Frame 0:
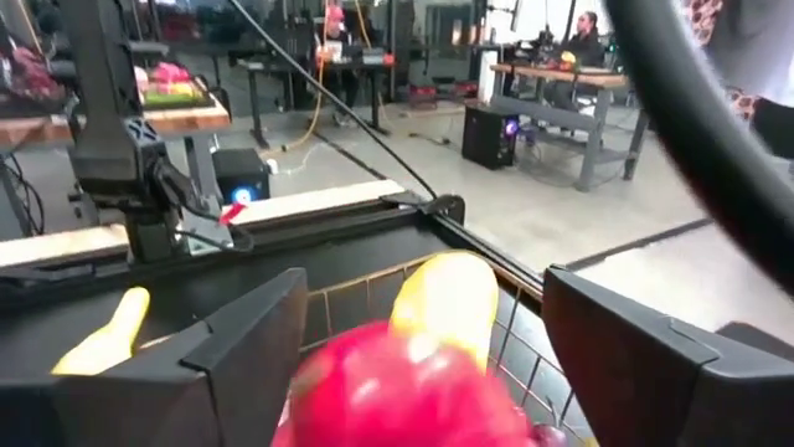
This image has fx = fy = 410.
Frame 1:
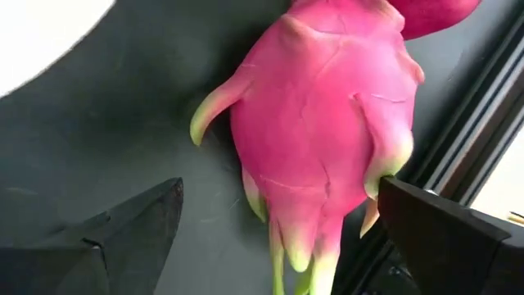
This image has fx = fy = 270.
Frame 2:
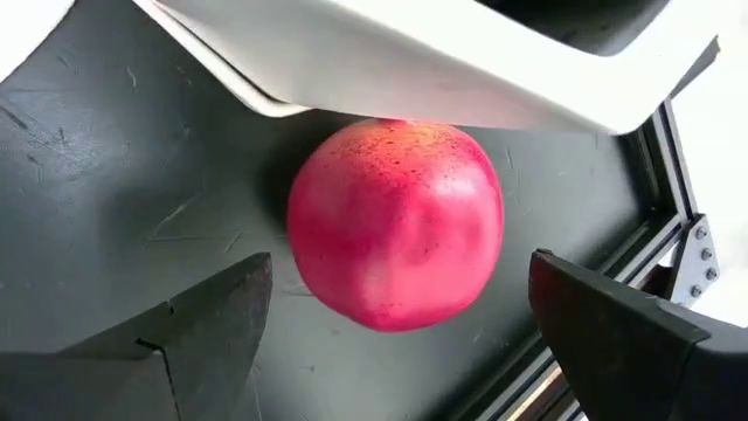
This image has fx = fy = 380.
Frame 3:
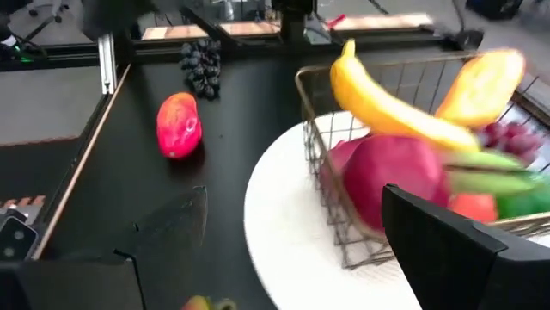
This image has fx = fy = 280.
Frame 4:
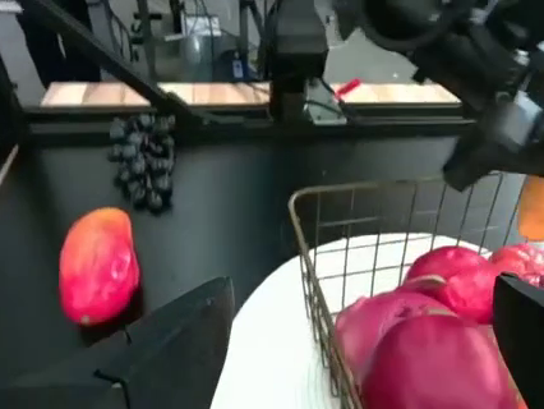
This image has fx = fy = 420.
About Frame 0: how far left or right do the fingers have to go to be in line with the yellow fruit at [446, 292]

Right 0.020 metres

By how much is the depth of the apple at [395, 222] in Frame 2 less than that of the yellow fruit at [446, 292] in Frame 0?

0.134 metres

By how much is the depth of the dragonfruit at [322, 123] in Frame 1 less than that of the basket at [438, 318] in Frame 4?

0.114 metres

